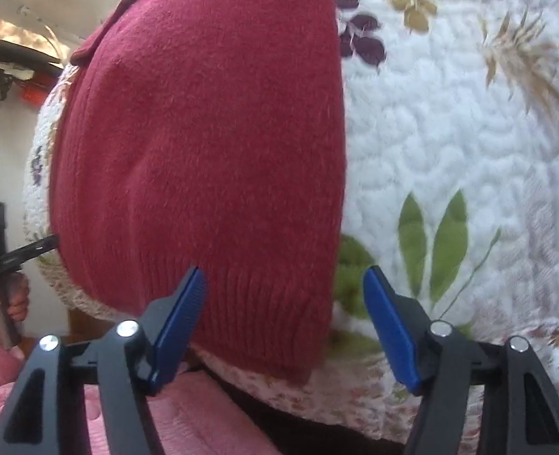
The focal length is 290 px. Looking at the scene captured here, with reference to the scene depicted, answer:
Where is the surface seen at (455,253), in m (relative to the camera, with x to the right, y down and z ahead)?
(0.091, 0.016, 0.132)

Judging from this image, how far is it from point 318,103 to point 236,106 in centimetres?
4.5

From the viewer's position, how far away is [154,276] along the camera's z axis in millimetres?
169

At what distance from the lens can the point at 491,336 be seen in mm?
132

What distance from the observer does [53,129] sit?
16.17 inches

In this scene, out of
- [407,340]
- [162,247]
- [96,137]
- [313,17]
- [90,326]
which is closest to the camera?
[407,340]

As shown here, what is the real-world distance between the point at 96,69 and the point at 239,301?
27.5 centimetres

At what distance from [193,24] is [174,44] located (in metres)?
0.020

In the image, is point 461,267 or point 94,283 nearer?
point 461,267

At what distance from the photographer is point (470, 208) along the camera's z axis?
5.25 inches

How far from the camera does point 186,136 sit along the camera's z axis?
0.158 metres

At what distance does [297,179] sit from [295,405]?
179 millimetres

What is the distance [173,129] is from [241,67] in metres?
0.056

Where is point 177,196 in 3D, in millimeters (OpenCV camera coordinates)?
(-58, -17, 159)

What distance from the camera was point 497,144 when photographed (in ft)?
0.438

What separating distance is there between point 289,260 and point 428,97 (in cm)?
12.2

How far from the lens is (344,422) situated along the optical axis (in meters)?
0.188

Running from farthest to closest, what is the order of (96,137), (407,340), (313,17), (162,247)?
(96,137), (162,247), (313,17), (407,340)

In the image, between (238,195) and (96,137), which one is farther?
(96,137)

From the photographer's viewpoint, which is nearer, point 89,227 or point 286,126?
point 286,126

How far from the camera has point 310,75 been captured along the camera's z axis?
129 millimetres

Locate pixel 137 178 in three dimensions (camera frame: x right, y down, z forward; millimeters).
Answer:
(-97, -31, 180)

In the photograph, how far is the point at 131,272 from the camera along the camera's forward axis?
0.185 meters
